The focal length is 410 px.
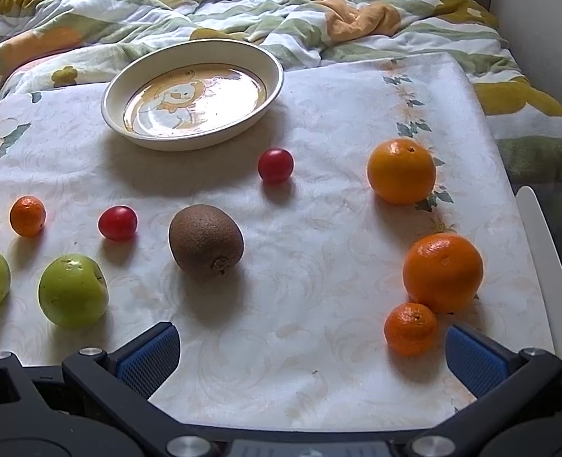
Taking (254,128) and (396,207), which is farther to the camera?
(254,128)

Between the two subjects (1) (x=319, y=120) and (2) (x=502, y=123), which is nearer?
(1) (x=319, y=120)

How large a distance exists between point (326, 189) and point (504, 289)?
0.17 m

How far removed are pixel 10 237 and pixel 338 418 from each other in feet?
1.08

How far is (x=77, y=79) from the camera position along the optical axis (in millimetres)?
794

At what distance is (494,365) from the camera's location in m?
0.09

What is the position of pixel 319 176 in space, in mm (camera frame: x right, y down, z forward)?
(34, -46, 367)

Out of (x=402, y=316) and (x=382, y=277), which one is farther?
(x=382, y=277)

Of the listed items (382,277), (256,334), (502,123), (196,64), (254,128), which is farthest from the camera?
(502,123)

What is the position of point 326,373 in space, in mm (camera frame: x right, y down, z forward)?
(29, 94, 259)

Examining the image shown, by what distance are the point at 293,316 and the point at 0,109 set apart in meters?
0.51

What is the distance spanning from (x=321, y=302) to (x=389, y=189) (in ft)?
0.35

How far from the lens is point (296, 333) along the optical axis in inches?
10.94

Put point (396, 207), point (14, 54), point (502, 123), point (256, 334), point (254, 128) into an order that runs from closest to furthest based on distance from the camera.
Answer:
point (256, 334)
point (396, 207)
point (254, 128)
point (502, 123)
point (14, 54)

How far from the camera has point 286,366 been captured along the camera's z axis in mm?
263

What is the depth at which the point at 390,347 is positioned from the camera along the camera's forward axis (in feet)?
0.88

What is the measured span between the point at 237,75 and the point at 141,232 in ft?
0.75

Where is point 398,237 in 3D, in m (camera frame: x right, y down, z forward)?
(0.094, 0.007, 0.325)

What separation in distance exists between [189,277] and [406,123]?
268 millimetres

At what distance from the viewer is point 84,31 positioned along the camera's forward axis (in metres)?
0.90

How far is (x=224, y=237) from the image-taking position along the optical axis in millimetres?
288

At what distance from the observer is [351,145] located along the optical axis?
1.285ft

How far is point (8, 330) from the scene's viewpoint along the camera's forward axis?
279 mm
